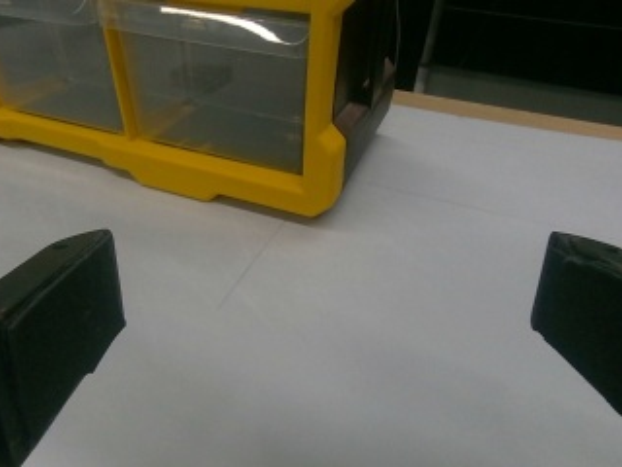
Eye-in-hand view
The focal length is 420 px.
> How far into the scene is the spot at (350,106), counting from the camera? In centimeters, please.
Approximately 23.9cm.
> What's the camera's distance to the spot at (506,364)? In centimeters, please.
It's 17.6cm away.
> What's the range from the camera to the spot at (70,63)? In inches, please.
Looks like 9.7in.
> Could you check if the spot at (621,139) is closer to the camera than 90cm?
Yes
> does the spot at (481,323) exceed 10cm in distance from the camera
Yes
